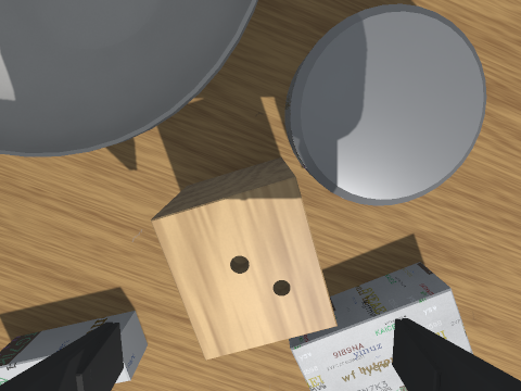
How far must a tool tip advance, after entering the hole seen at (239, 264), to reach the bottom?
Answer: Around 0.9 centimeters
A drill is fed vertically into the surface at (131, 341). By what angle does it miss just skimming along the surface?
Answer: Around 0°
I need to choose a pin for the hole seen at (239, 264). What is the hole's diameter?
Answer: Around 0.7 centimeters
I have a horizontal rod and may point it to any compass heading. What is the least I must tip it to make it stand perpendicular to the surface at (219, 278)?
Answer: Around 90°
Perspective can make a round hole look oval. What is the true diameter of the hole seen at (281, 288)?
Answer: Around 0.7 centimeters
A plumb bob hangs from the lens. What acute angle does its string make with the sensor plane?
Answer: Around 77°
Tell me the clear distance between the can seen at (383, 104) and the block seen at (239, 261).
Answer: Around 0.7 centimeters
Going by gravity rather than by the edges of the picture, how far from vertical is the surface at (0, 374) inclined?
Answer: Around 89°
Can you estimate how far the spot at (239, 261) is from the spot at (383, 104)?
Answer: Around 8.9 centimeters
